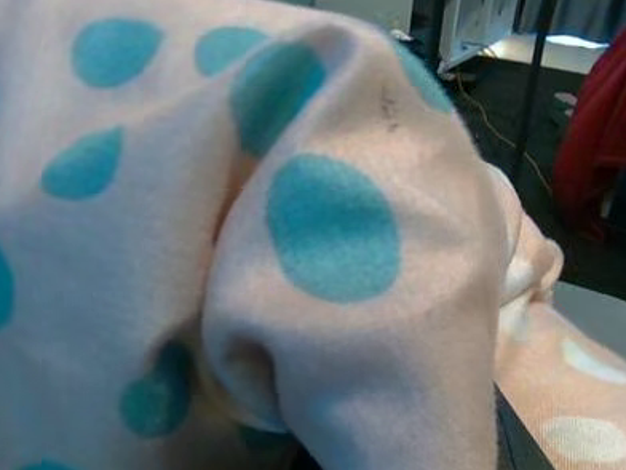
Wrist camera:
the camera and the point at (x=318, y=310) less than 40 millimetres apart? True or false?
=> false
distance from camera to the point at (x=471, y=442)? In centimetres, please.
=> Roughly 6 centimetres.
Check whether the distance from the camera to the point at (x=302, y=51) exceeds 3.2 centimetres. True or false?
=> true
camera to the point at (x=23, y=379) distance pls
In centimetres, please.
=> 7 centimetres.
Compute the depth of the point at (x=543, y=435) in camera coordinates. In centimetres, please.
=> Depth: 11 centimetres.
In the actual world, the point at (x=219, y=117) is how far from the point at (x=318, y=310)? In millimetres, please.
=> Around 22 millimetres.
